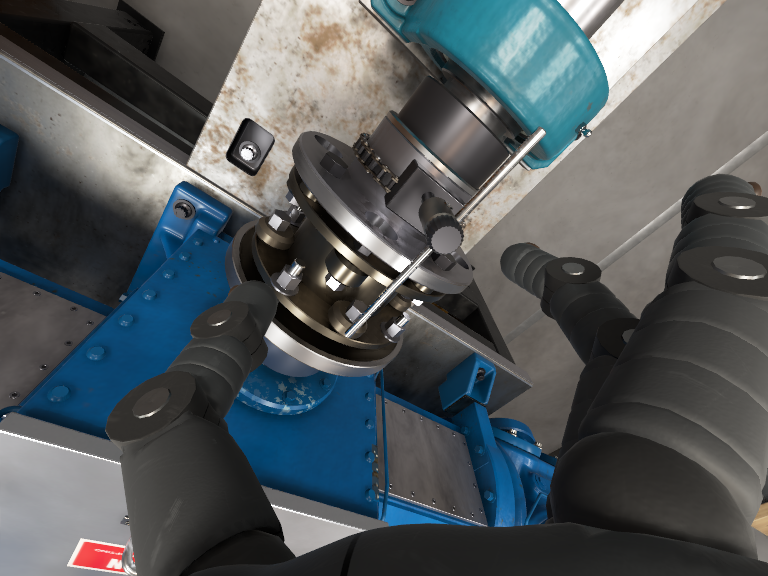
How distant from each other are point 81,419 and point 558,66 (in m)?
0.529

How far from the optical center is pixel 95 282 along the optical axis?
2.540 feet

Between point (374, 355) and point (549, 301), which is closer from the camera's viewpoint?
point (549, 301)

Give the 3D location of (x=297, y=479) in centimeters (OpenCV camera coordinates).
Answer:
(-10.9, 24.2, 42.6)

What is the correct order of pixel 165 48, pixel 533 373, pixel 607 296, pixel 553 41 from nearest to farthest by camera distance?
pixel 607 296 < pixel 553 41 < pixel 165 48 < pixel 533 373

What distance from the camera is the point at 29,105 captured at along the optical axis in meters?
0.574

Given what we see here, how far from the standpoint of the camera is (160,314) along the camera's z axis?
18.13 inches

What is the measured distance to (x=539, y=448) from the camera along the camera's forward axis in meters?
0.931

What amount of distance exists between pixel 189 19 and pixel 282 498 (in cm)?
137.0

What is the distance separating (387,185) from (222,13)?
1163 millimetres

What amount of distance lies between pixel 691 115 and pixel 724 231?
5.758 ft

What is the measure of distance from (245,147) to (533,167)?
51.2 cm

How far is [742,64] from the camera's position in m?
1.193

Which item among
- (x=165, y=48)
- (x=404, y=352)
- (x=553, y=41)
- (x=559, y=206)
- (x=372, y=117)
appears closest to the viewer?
(x=553, y=41)

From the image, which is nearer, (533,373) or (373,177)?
(373,177)

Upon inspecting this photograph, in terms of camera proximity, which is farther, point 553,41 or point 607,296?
point 553,41

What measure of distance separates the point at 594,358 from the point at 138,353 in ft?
1.571

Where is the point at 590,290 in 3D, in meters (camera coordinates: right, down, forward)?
(0.060, 0.001, 0.098)

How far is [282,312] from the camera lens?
380 mm

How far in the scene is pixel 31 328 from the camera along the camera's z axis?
519 mm

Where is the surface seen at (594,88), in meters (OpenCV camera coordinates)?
(0.174, -0.164, 0.277)

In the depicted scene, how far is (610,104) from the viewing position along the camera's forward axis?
61.2cm

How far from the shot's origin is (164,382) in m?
0.090
